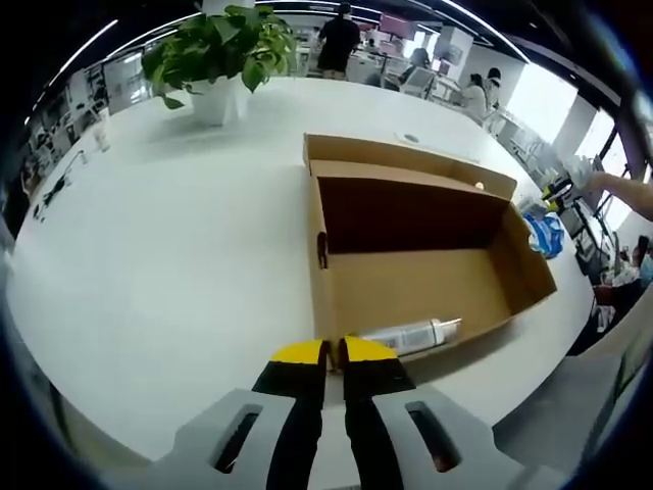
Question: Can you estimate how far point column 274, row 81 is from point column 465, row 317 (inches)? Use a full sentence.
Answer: The real-world distance between point column 465, row 317 and point column 274, row 81 is approximately 38.8 in.

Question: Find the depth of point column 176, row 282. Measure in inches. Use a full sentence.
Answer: The distance between the lens and point column 176, row 282 is 7.5 in.

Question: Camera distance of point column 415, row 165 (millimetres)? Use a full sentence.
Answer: The depth of point column 415, row 165 is 353 mm.

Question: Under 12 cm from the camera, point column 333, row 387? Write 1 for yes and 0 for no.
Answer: 0

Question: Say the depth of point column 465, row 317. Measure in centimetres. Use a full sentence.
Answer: The camera sees point column 465, row 317 at a depth of 21.7 cm.

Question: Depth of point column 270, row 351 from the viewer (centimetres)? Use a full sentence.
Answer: The distance between the lens and point column 270, row 351 is 17.4 cm.

